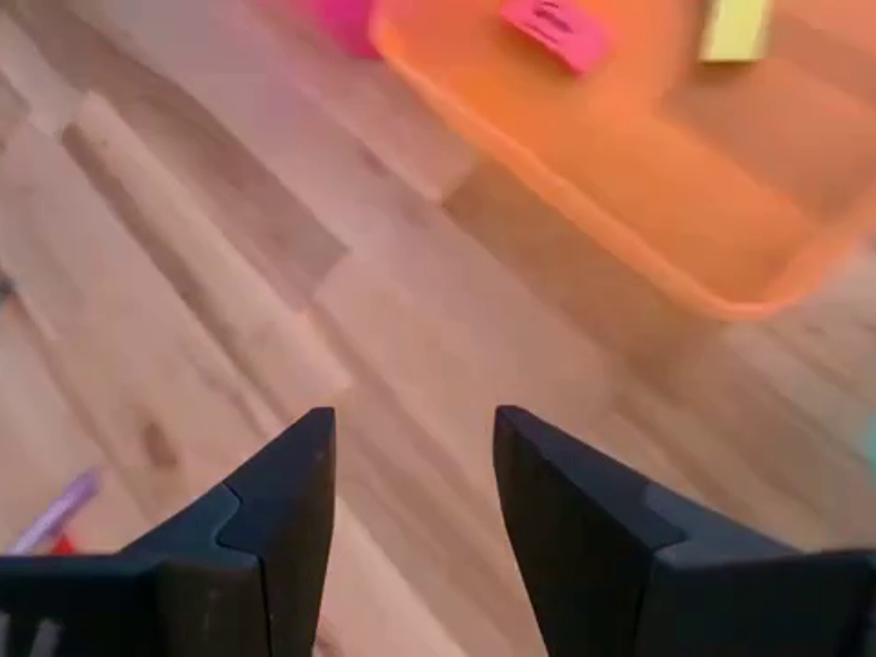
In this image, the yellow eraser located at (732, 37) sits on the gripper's right.
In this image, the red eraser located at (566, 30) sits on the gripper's right.
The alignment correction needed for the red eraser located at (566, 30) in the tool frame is 8.1 cm to the right and 9.0 cm up.
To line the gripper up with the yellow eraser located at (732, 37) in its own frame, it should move 13.9 cm to the right and 8.4 cm up.
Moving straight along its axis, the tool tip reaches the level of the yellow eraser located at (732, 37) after 17.1 cm.
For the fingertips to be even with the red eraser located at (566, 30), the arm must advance 20.4 cm.
